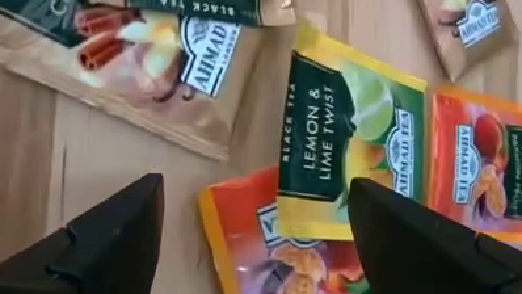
**Are the gripper and the green-yellow packet at <353, 120> aligned to within 0.014 m? Yes or no?**
No

**The orange packet at <484, 127>: nearer than 0.2 m to the end effector's fingertips? Yes or no?**
Yes

**How far does the hand need to go straight ahead to be even with the green-yellow packet at <353, 120>? Tell me briefly.**
0.04 m ahead.

